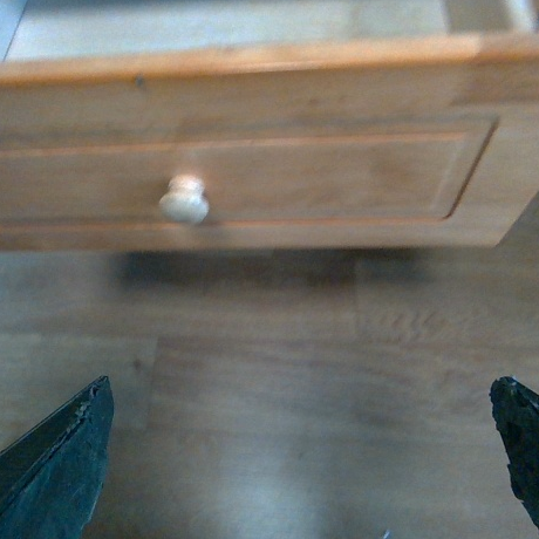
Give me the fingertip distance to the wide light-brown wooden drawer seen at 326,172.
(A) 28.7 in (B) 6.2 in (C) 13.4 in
B
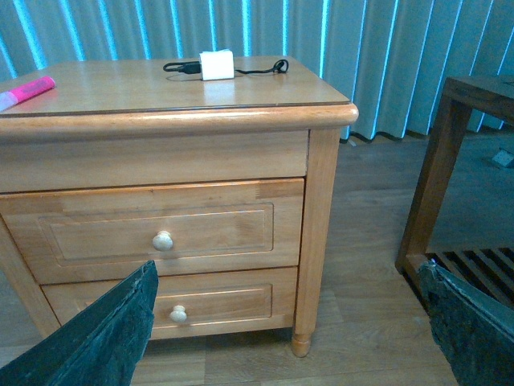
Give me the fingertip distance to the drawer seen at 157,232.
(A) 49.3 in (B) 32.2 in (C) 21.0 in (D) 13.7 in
D
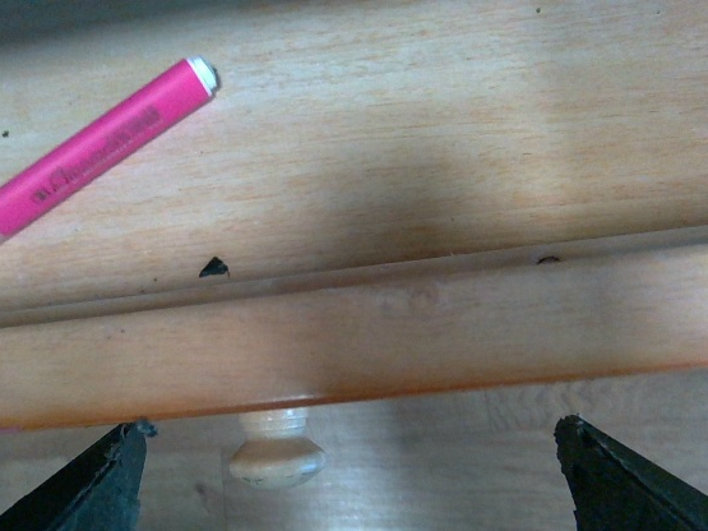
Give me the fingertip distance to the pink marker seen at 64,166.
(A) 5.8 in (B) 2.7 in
A
